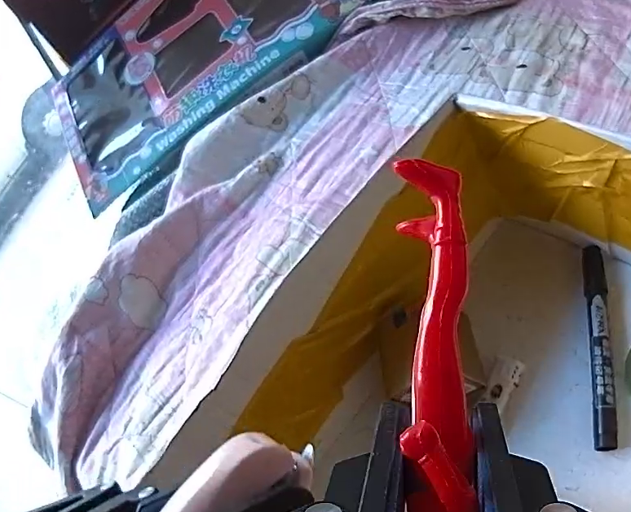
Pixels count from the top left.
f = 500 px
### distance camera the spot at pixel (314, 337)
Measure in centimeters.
Roughly 28.7 centimeters.

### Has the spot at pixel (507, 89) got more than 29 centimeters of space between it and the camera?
yep

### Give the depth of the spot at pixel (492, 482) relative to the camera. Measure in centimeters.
Close to 8.2 centimeters.

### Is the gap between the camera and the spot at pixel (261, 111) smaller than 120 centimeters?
yep

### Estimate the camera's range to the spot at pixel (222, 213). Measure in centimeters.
54.8 centimeters.

